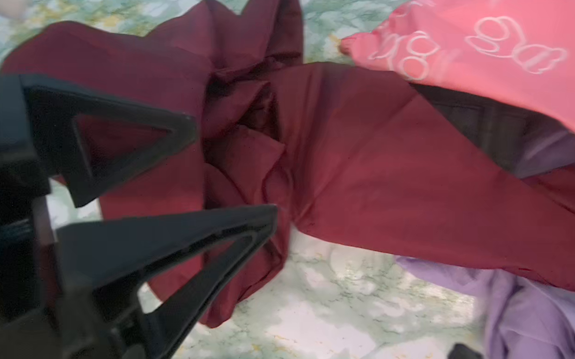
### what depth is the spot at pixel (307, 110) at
Around 13.5 in

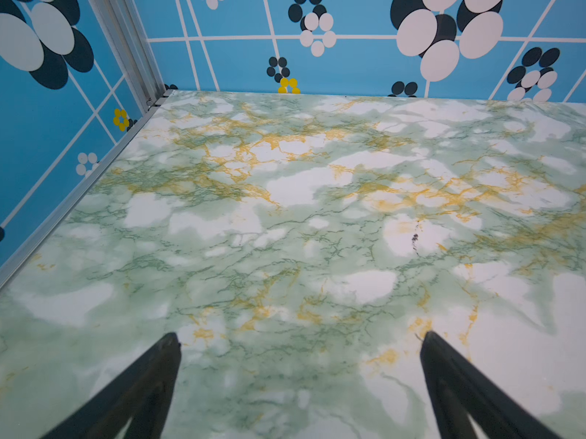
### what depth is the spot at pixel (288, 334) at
Around 6.7 in

